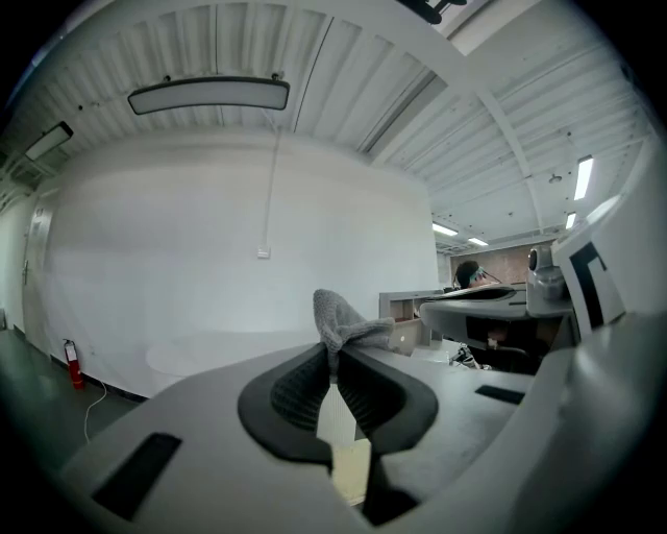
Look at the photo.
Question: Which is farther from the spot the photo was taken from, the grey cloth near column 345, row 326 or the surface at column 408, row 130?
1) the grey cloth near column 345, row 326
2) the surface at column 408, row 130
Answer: 2

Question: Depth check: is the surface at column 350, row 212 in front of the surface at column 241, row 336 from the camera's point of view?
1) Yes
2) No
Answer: 2

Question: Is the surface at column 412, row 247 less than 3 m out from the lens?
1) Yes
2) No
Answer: 1

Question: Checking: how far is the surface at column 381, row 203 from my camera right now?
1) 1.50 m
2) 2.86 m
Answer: 1

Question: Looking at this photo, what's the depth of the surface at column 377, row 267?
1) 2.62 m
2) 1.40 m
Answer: 2

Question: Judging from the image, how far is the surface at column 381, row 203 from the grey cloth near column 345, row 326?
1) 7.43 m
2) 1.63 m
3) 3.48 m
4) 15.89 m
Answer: 2

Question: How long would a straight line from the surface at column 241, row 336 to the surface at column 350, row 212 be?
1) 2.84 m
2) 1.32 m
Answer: 2

